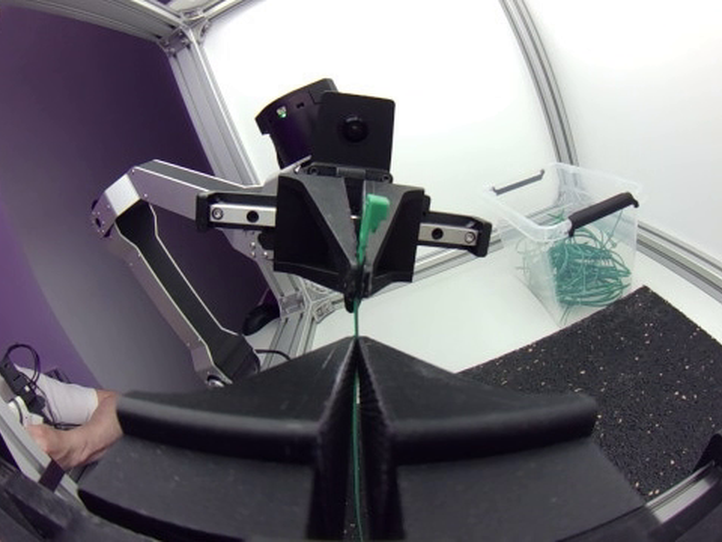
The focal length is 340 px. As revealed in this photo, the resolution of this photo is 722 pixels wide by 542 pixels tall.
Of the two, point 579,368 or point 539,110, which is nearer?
point 579,368

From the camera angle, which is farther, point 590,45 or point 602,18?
point 590,45

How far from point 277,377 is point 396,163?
2.346ft

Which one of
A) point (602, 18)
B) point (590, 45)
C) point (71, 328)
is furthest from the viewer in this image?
point (71, 328)

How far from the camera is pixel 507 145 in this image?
0.698 m

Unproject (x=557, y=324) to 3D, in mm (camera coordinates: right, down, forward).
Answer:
(290, 82, 444)

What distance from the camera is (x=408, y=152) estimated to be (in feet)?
2.342

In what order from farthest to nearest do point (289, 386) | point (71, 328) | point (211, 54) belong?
1. point (71, 328)
2. point (211, 54)
3. point (289, 386)

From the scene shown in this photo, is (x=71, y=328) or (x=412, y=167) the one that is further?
(x=71, y=328)

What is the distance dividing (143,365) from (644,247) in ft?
6.089

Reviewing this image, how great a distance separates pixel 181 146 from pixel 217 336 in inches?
82.17

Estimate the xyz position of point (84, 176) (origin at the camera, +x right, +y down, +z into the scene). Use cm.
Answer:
(-133.1, -43.2, 120.2)

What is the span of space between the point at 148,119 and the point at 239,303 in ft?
4.622

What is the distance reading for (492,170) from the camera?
2.369 feet

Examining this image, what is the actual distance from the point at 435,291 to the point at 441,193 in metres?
0.224

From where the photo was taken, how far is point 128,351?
1.293 metres

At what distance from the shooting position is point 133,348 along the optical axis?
52.18 inches

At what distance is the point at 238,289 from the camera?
2.356 meters

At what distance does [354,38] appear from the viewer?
2.017 feet

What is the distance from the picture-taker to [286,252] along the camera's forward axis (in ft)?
0.536

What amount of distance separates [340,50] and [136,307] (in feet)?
4.843

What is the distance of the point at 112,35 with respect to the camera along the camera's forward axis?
4.089 ft

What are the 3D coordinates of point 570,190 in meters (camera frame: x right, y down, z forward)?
(0.391, -0.145, 0.537)
